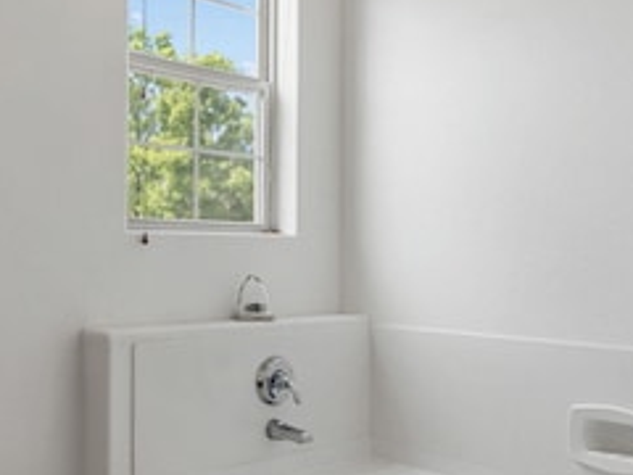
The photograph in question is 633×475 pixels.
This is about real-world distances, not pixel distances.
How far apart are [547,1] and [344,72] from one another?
0.79 m

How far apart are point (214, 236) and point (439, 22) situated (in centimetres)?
103

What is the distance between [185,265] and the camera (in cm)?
230

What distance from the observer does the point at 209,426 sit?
7.00 feet

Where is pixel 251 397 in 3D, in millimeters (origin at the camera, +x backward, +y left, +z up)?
(-2258, 214, -503)

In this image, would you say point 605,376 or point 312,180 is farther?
point 312,180

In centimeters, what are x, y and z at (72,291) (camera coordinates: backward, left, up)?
(-202, 71, -16)

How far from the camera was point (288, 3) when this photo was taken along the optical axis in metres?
2.74

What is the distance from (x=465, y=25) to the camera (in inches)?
98.6

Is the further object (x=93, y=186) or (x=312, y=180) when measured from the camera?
(x=312, y=180)

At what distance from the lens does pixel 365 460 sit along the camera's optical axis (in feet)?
8.57

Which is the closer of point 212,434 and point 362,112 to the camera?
point 212,434

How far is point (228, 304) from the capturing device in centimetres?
242

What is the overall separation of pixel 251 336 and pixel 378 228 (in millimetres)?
695

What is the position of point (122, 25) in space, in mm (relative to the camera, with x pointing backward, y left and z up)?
(-2175, 591, 628)

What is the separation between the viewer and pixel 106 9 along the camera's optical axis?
84.6 inches

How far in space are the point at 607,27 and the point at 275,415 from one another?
1.47 metres

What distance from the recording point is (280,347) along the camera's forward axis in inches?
92.9

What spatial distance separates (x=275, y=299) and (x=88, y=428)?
32.7 inches

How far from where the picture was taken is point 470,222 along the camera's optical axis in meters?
2.46

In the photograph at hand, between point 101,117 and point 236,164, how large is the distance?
631mm
